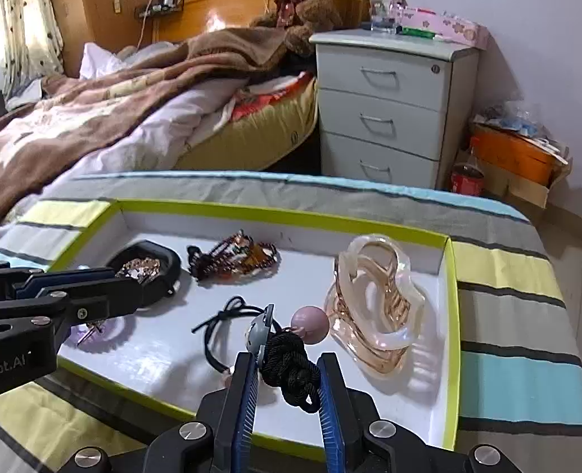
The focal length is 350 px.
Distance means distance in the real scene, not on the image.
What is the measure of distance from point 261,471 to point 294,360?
77 mm

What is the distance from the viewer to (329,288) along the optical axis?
0.224 metres

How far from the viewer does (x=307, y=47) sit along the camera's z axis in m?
0.929

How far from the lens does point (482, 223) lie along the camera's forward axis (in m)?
0.275

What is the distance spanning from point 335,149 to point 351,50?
0.320 metres

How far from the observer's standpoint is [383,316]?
0.165 metres

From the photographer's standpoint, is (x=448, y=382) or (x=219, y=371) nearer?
(x=448, y=382)

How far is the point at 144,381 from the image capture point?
175mm

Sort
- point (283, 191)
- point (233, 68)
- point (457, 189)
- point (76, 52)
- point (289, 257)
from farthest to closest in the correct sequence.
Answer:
point (76, 52) → point (457, 189) → point (233, 68) → point (283, 191) → point (289, 257)

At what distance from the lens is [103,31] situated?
1.586 metres

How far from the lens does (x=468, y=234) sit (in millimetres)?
262

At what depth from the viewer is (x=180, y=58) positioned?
113.5 centimetres

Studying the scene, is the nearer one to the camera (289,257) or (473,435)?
(473,435)

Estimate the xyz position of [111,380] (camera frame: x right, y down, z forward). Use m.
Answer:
(-0.089, 0.069, 0.143)

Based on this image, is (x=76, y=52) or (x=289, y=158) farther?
(x=76, y=52)

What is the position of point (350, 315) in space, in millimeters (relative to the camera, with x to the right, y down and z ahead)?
(30, 40, 171)

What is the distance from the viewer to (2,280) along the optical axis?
0.125 meters

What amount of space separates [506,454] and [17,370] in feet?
0.704

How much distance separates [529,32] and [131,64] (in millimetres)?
1670

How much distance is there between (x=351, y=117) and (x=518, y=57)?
2.171 feet

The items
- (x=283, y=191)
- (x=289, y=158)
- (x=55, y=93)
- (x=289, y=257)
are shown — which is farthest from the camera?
(x=55, y=93)

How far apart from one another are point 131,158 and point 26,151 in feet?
1.122

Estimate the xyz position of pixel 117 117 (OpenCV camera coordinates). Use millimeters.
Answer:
(-463, -336, 819)
